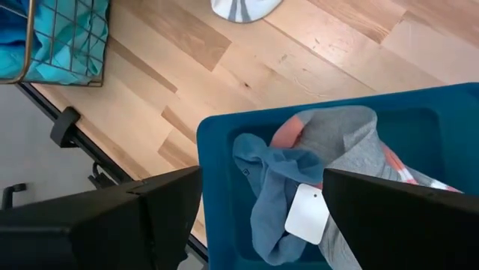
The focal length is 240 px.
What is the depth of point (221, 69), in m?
0.31
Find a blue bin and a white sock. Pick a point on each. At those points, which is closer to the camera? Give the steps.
Blue bin: at (428, 124), depth ≈ 25.5 cm
White sock: at (236, 14), depth ≈ 30.7 cm
Compare the depths: 25.5 < 30.7
Answer: blue bin
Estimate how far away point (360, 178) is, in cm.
8.5
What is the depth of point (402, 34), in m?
0.26
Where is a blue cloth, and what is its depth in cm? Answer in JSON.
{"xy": [69, 58], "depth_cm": 29.1}
